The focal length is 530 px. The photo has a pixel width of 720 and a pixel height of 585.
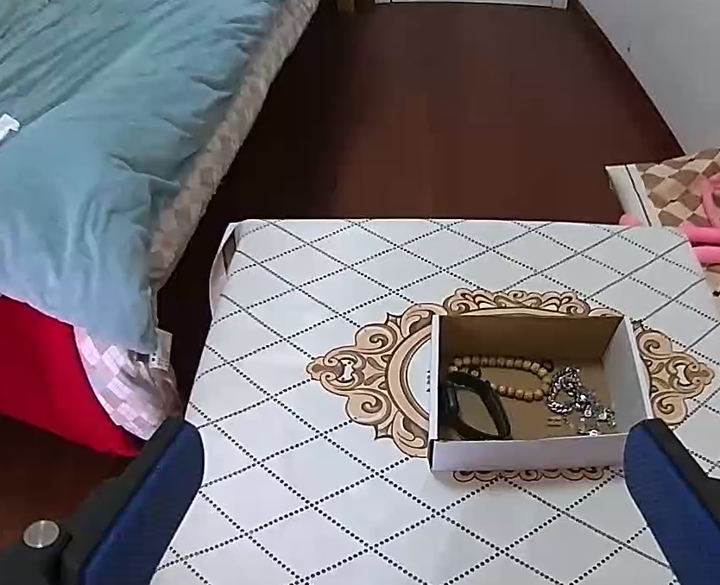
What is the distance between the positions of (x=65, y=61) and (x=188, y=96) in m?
0.387

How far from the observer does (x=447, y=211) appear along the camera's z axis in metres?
1.314

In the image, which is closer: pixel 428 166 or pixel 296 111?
pixel 428 166

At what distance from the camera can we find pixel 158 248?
2.193ft

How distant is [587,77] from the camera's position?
175.5 centimetres

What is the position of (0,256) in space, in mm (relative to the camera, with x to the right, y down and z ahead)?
(-389, -33, 475)

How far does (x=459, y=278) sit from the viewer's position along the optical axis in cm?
58.0

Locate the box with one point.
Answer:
(527,454)

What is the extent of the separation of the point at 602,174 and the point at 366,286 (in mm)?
1100

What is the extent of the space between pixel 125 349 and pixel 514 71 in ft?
5.627

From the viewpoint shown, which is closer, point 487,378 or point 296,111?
point 487,378

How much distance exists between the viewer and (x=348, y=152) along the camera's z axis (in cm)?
150.6

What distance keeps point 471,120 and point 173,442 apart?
1630 millimetres

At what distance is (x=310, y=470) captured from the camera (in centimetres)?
45.2

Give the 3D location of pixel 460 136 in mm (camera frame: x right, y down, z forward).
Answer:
(298, -468, 1524)

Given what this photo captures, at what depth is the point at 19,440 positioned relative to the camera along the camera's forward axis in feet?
3.174

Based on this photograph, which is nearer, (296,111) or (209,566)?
(209,566)

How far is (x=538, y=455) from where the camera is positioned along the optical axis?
1.315ft
